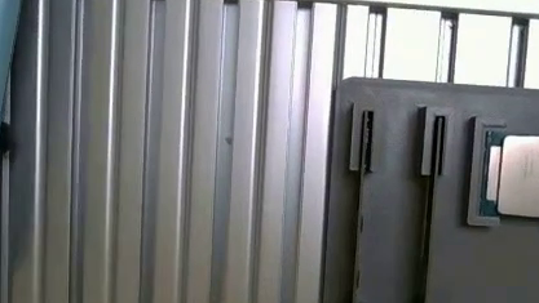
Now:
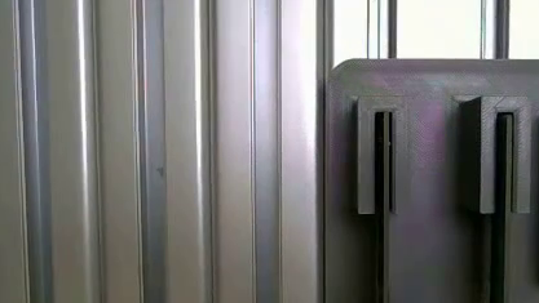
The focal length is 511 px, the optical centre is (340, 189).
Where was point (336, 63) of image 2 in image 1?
[343, 78]
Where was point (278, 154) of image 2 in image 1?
[304, 135]
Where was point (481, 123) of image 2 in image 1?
[425, 121]
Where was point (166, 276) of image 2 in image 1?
[229, 205]
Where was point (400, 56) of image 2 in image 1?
[384, 76]
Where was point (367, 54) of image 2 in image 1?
[364, 74]
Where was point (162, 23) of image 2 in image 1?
[236, 47]
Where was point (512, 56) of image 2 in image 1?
[455, 81]
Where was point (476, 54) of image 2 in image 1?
[432, 78]
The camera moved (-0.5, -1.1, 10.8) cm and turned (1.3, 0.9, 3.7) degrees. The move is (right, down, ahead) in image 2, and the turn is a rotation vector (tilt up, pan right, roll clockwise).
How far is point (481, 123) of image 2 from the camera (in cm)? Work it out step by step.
Same point in image 1: (425, 121)
Lens distortion: small
With the camera's turn undone = (425, 121) rotated by (-1.3, -0.9, -3.7) degrees = (412, 128)
Shift in x = 412 - 481 = -69 px
Pixels from centre = 412 - 340 = 72 px
Depth = (focal length × move right - pixels from centre × move ahead) / shift = (511 × (-0.5) - 72 × 10.8) / (-69) = (-255.5 - 777.6) / (-69) = -1033.1 / (-69) = 15.0 cm
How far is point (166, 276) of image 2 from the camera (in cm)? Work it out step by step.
Same point in image 1: (229, 205)
Lens distortion: small
With the camera's turn undone = (229, 205) rotated by (-1.3, -0.9, -3.7) degrees = (222, 224)
Shift in x = 222 - 166 = 56 px
Pixels from centre = 222 - 340 = -118 px
Depth = (focal length × move right - pixels from centre × move ahead) / shift = (511 × (-0.5) - (-118) × 10.8) / 56 = (-255.5 - (-1274.4)) / 56 = 1018.9 / 56 = 18.2 cm
